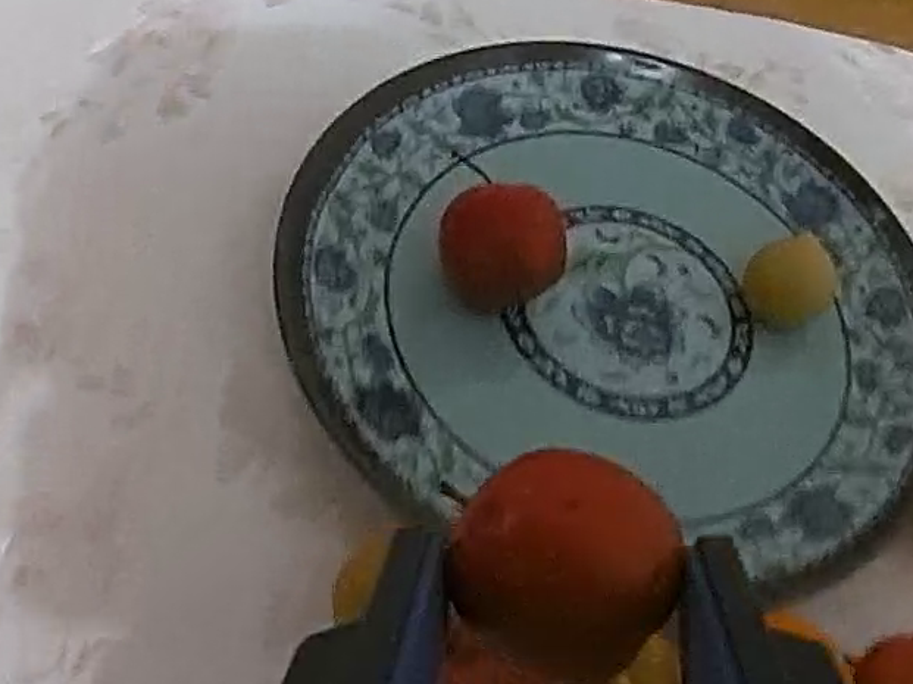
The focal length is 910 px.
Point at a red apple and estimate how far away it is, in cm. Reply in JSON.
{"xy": [568, 562], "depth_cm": 10.9}
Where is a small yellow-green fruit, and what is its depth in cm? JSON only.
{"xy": [788, 280], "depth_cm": 22.8}
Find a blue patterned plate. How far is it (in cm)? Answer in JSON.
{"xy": [359, 265], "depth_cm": 21.5}
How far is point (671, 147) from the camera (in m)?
0.268
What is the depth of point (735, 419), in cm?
21.8
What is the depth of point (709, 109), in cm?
27.2
